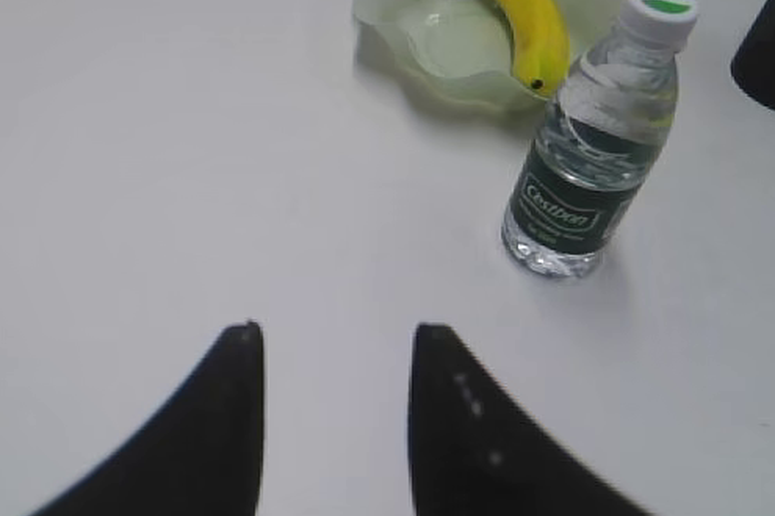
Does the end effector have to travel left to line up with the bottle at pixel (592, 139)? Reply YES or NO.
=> NO.
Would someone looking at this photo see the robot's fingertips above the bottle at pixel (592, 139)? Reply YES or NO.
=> NO.
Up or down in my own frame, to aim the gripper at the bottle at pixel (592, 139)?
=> The gripper should go down.
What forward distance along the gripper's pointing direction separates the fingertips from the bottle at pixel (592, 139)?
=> 9.7 in in the pointing direction.
